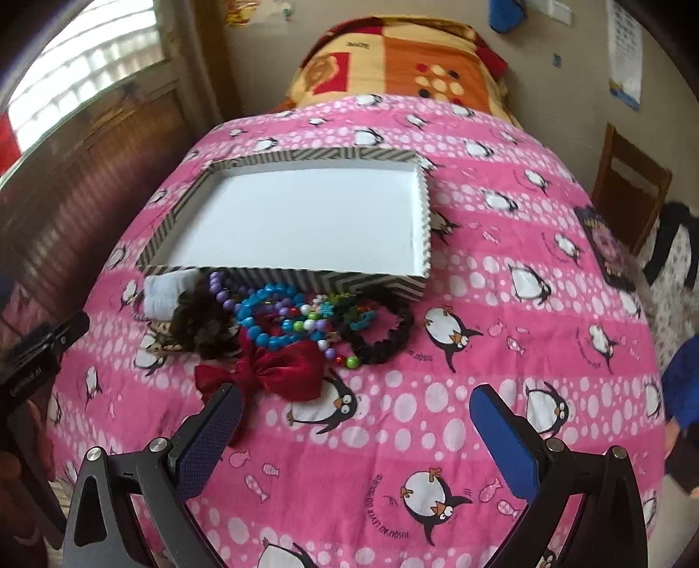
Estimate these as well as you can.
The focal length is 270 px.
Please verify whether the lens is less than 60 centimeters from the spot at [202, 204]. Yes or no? yes
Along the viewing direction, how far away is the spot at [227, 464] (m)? 0.169
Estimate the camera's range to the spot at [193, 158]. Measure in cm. 42.4
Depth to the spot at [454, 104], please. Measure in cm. 42.7
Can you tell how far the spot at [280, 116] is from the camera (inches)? 18.6
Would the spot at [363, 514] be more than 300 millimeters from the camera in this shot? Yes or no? no
